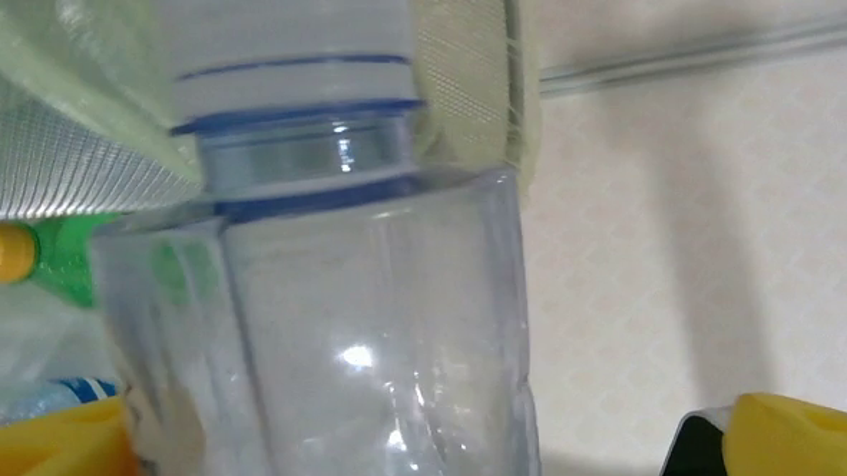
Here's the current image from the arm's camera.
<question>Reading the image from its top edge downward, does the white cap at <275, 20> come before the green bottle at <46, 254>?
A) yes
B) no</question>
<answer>A</answer>
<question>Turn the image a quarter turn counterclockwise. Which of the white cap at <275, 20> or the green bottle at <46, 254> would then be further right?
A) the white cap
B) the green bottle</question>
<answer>B</answer>
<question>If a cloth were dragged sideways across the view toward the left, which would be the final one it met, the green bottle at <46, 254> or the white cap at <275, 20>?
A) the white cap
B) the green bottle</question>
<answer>B</answer>
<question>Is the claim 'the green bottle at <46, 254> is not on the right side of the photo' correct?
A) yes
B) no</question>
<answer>A</answer>
